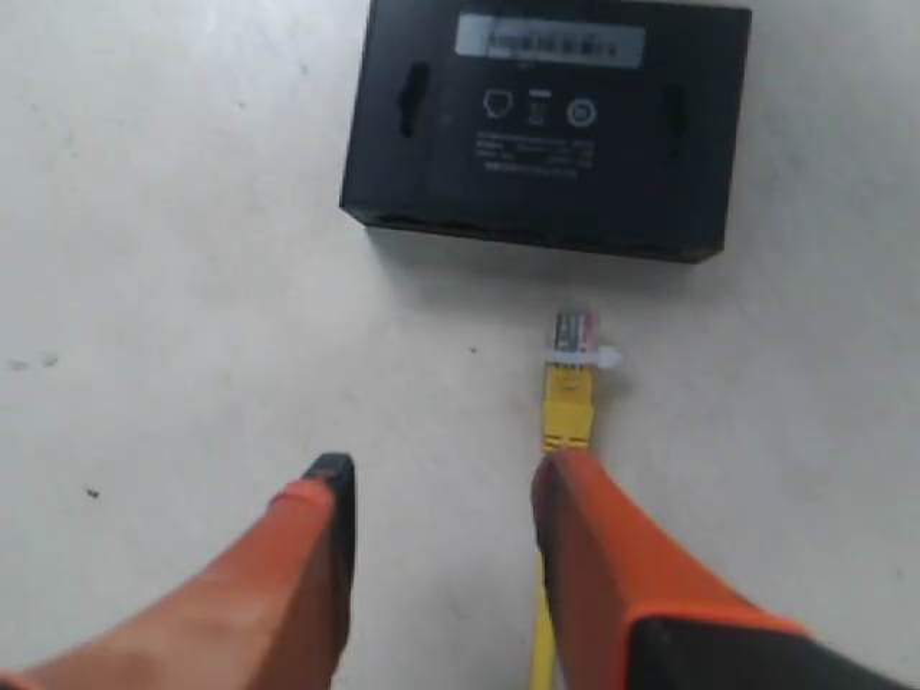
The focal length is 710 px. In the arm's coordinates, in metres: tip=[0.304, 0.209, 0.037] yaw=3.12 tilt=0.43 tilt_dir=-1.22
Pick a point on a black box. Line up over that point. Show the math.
Black box: pixel (557, 122)
Going straight down, the gripper lands at: (486, 457)
Error right in the picture: about 0.016 m
Error up in the picture: about 0.075 m
Picture right, in the arm's axes = (cos(yaw), sin(yaw)) = (cos(3.12), sin(3.12)) = (-1.000, 0.022)
Picture up, in the arm's axes = (-sin(yaw), cos(yaw)) = (-0.022, -1.000)
Move = error right * picture right + error up * picture up = 0.016 * (-1.000, 0.022) + 0.075 * (-0.022, -1.000) = (-0.018, -0.075) m
New position = tip + move = (0.304, 0.209) + (-0.018, -0.075) = (0.286, 0.134) m
Length of the move = sqrt((-0.018)^2 + (-0.075)^2) = 0.077 m
Lined up already (within 0.02 m)? 0.077 >= 0.02, so no
